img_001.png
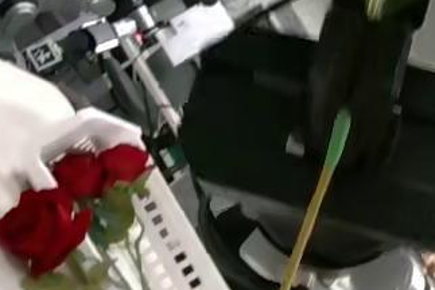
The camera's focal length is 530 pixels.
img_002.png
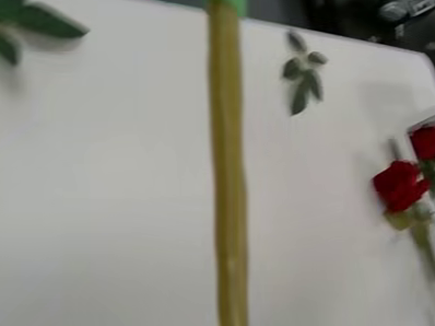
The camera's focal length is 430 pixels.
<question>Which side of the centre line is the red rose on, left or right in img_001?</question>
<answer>Left</answer>
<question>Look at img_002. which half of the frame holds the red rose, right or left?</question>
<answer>Right</answer>
